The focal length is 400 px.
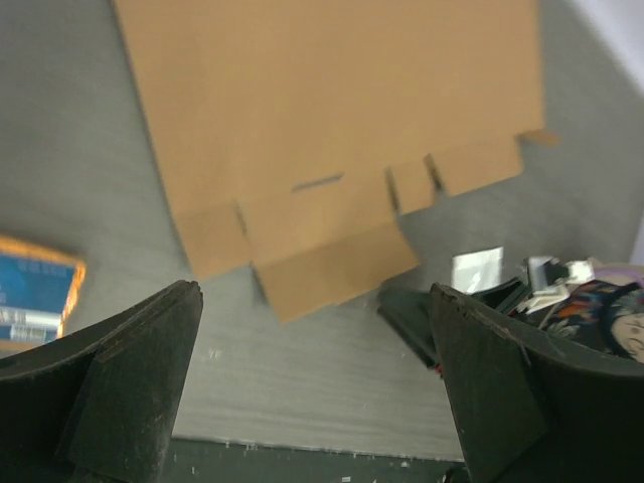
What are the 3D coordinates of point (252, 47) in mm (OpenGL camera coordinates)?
(-65, 179, -358)

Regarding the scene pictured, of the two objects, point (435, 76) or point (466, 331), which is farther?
point (435, 76)

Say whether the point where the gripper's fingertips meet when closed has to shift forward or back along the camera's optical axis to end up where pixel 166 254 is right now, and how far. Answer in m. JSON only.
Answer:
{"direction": "forward", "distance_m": 0.192}

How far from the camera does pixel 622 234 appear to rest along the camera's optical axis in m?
0.741

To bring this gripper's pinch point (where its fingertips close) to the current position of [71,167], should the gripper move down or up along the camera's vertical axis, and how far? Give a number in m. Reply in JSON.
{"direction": "up", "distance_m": 0.077}

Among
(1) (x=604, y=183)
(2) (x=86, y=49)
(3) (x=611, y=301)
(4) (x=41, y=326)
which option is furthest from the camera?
(1) (x=604, y=183)

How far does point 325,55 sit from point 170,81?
156 mm

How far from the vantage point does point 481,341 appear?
0.337 feet

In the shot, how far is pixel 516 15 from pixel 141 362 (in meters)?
0.627

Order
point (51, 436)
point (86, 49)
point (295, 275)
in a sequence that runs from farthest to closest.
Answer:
point (295, 275), point (86, 49), point (51, 436)

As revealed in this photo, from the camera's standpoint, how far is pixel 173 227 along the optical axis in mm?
342

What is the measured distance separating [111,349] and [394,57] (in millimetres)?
440

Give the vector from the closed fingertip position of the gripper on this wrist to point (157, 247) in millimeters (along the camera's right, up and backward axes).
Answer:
(-138, 15, -188)

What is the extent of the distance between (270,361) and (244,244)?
12.5cm

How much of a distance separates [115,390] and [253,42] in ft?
1.139

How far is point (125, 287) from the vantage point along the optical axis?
12.91 inches

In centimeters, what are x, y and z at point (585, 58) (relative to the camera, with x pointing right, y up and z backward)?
(41.5, 29.2, -61.8)

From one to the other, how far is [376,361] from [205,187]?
0.283m

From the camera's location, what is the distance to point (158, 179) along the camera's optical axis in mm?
332

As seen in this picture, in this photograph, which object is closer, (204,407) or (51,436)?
(51,436)

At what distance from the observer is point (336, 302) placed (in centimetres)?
42.6

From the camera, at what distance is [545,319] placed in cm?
62.3

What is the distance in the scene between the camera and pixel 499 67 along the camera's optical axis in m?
0.523

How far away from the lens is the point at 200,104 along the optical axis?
0.342 metres

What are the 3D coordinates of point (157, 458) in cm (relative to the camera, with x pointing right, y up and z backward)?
(-4.7, -6.1, -11.0)

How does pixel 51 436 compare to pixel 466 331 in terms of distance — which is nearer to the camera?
pixel 51 436

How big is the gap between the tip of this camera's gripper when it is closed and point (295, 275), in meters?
0.258
